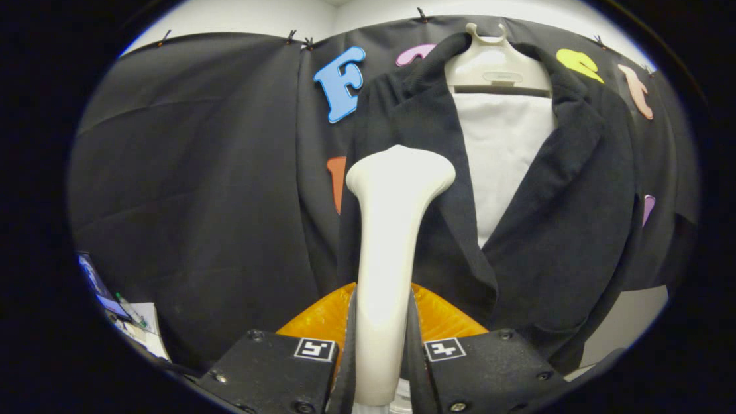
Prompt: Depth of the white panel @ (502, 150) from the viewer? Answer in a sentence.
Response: Relative to the camera, the white panel @ (502, 150) sits at a depth of 169 mm.

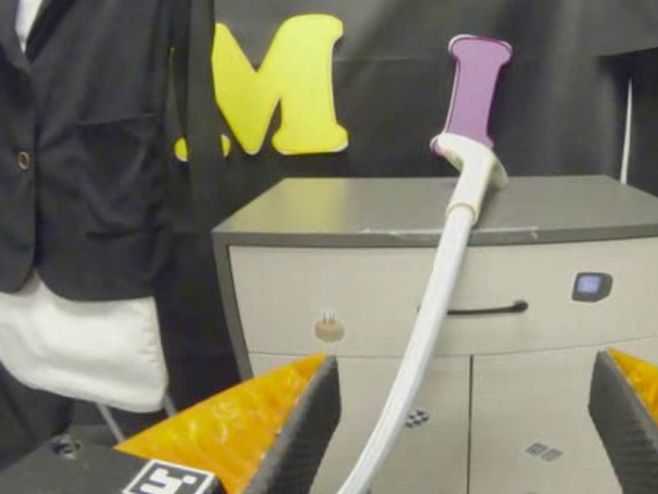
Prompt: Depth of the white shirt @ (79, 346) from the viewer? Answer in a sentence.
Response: Relative to the camera, the white shirt @ (79, 346) sits at a depth of 602 mm.

